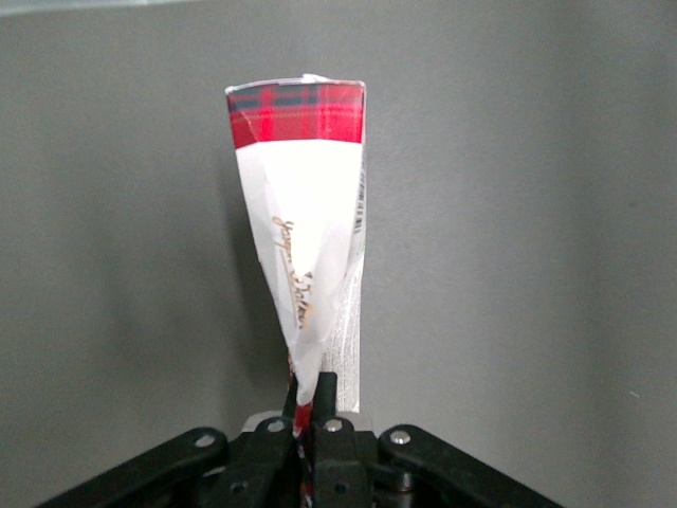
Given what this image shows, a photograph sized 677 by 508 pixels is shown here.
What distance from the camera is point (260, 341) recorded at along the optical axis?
279 mm

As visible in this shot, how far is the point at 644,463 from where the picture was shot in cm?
32.2

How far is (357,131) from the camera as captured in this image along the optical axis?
130 millimetres

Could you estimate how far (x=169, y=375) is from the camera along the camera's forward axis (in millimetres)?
273

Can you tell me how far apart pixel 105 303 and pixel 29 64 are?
0.154 m

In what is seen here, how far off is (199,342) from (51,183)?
0.137m

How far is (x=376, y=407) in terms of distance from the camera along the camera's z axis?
0.956 ft

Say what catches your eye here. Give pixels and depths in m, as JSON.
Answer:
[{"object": "red cookie box", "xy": [308, 238], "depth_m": 0.128}]

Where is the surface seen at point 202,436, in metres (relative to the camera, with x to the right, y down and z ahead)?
(-0.037, 0.047, 0.109)

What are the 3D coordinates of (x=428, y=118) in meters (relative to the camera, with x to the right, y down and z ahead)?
(0.061, -0.098, 0.284)

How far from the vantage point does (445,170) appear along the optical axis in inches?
11.32

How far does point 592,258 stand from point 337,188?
0.260 meters

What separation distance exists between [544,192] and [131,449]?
339mm

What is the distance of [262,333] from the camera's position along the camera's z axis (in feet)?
0.916

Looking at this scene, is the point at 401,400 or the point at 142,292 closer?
the point at 142,292

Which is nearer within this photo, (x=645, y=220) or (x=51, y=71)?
(x=51, y=71)

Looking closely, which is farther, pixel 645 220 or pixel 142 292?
pixel 645 220

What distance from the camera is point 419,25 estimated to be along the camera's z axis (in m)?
0.279
